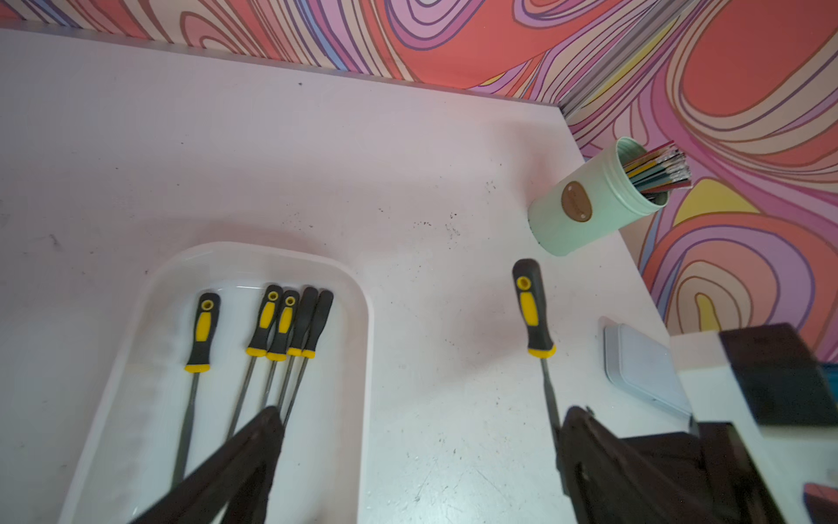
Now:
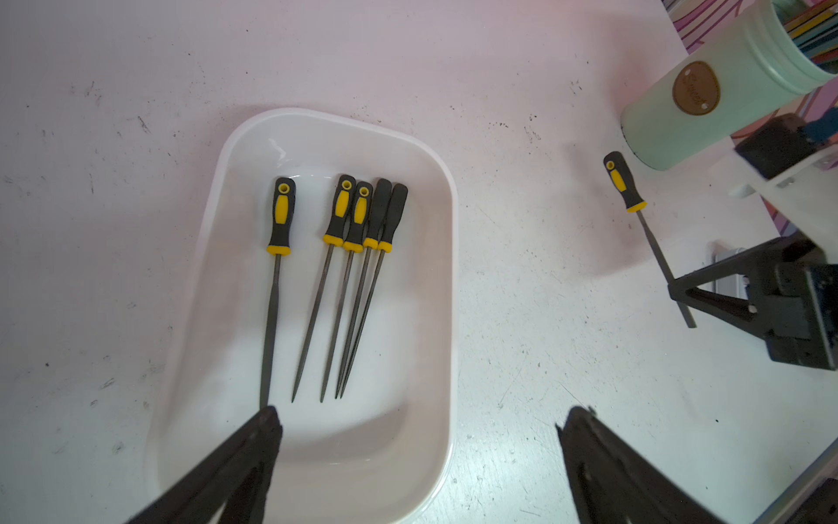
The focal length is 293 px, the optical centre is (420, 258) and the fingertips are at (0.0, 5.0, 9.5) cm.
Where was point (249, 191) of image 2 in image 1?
[170, 306]
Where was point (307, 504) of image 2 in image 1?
out of view
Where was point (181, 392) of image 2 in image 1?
out of view
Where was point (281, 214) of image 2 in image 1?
[202, 331]
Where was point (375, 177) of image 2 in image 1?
[303, 284]
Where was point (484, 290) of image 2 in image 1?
[405, 383]
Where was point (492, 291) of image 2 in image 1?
[412, 383]
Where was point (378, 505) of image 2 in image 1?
out of view
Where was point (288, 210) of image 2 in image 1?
[211, 326]
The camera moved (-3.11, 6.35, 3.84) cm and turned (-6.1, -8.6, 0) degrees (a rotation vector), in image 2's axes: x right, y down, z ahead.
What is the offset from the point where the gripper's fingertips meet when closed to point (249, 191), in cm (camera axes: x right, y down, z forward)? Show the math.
In image 1: (170, 306)
Lens distortion: small, but non-square pixels can throw off triangulation
Estimated depth ≈ 23.2 cm
Right of the camera ≈ -13.5 cm
Down from the camera ≈ -5.0 cm
Offset = (right, down, depth) − fingertips = (-13.5, -5.0, 23.2) − (0.0, 5.0, 9.5) = (-13.5, -10.0, 13.7) cm
Between the fingers? no
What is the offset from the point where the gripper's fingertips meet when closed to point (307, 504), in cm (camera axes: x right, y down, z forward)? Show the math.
In image 1: out of view, so can't triangulate
Estimated depth ≈ 17.2 cm
Right of the camera ≈ -6.7 cm
Down from the camera ≈ 13.5 cm
Offset = (right, down, depth) − fingertips = (-6.7, 13.5, 17.2) − (0.0, 5.0, 9.5) = (-6.7, 8.5, 7.7) cm
Between the fingers? no
